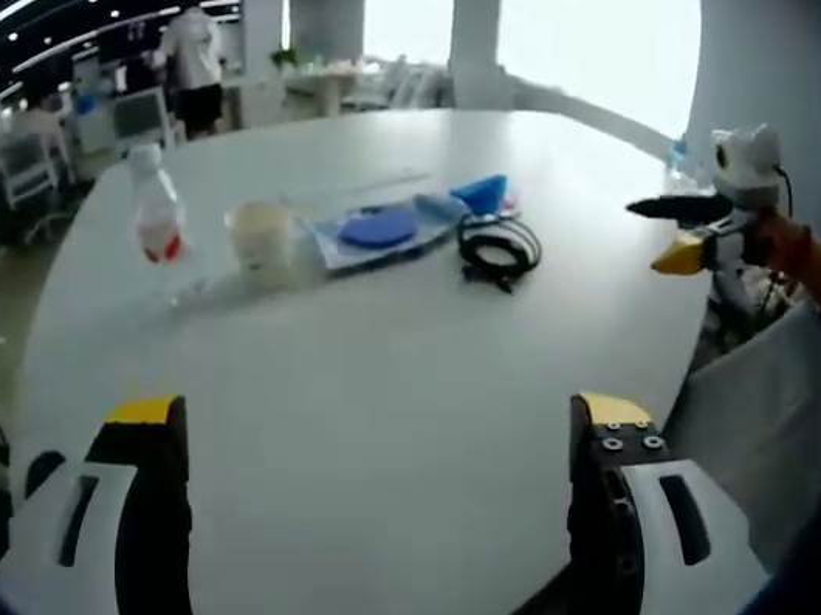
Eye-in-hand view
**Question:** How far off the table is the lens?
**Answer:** 9.2 inches

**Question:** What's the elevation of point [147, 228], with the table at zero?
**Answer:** 3.9 inches

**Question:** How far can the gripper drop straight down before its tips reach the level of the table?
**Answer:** 4.7 inches

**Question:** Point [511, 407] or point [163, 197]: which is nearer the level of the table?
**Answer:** point [511, 407]

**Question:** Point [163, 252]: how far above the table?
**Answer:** 2.9 inches

